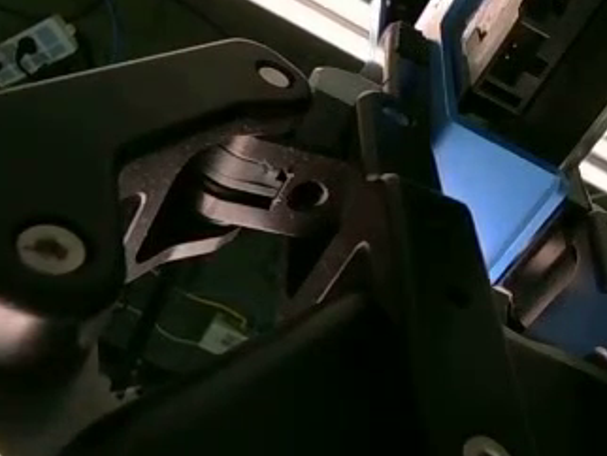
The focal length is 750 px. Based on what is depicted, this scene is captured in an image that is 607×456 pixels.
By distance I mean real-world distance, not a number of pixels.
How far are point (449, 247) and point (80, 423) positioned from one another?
4.4 cm

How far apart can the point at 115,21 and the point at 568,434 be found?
1.415 meters

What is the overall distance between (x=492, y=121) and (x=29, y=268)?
88 mm

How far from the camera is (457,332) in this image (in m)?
0.079

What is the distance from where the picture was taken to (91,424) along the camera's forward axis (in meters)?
0.068

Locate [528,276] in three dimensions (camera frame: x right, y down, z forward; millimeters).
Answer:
(41, 9, 132)

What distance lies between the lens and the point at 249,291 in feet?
5.633

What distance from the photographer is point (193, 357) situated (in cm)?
185.6

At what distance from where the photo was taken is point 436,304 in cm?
8.1

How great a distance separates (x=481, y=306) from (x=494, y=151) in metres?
0.050

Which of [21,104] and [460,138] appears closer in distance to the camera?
[21,104]

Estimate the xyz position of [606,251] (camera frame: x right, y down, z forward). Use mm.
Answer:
(49, 4, 116)

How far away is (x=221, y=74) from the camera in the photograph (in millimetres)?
106

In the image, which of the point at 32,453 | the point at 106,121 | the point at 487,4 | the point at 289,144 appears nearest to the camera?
the point at 32,453

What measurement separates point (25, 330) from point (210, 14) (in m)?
1.355

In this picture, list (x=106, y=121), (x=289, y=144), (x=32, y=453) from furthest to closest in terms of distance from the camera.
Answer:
(x=289, y=144)
(x=106, y=121)
(x=32, y=453)

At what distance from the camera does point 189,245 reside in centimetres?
10.9

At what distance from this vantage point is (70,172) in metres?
0.081

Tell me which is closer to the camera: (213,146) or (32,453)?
(32,453)

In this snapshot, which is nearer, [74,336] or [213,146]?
[74,336]

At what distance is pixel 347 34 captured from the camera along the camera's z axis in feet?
1.603

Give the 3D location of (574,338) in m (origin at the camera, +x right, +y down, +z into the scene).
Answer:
(0.040, 0.017, 0.109)

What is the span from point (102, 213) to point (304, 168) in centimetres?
3.9
